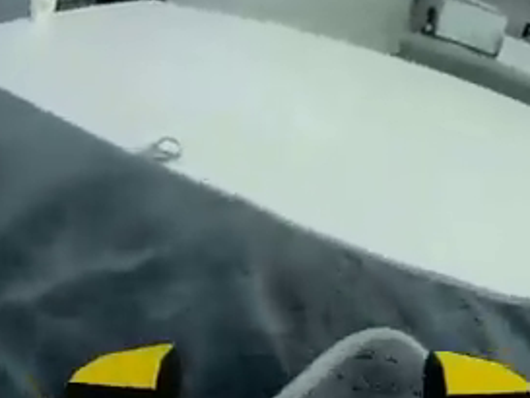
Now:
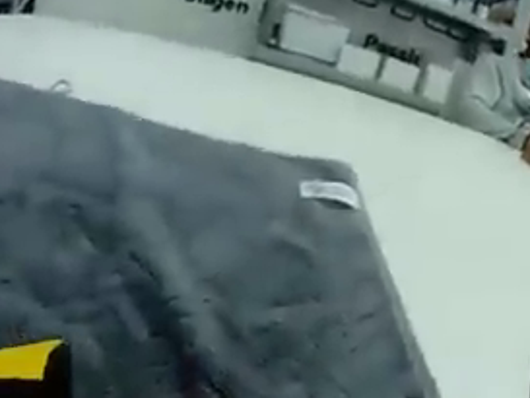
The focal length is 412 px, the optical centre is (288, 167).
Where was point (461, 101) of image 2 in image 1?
out of view
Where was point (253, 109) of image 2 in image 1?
[439, 172]
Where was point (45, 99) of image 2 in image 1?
[133, 189]
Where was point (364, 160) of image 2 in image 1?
out of view
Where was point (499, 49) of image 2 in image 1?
out of view
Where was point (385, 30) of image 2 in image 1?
out of view
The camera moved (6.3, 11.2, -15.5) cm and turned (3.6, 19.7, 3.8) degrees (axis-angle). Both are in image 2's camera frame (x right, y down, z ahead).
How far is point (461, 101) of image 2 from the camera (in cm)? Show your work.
Match in image 1: out of view, so can't triangulate
Depth by eye ~ 147.9 cm
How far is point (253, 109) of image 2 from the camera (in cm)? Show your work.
Match in image 1: (439, 172)
Lens distortion: too large to triangulate
Depth by eye ~ 60.4 cm
